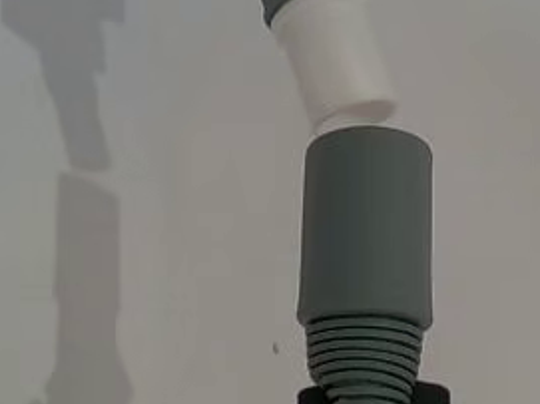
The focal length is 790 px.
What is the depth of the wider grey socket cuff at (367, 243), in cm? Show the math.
Actual span ≈ 4.3 cm
Endpoints: (364, 316), (374, 125)
Span in pixels = √((374 − 364)² + (316 − 125)²) = 191 px
Depth = focal length × actual span ÷ span in pixels = 790 × 4.3 ÷ 191 = 17.8 cm
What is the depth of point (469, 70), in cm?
54.1
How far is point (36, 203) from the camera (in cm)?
24.5
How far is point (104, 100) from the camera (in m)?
0.281
